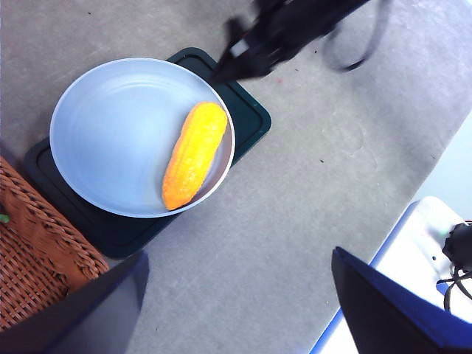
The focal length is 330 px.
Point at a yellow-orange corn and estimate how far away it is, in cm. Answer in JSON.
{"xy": [194, 153], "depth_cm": 36.1}
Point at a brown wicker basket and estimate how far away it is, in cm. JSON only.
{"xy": [30, 258], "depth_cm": 33.1}
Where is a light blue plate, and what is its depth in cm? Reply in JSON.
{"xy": [117, 132], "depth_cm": 40.0}
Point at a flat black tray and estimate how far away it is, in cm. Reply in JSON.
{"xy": [251, 110], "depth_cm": 45.9}
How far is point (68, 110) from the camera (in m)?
0.371
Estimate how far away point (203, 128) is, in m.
0.372
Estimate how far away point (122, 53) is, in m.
0.447
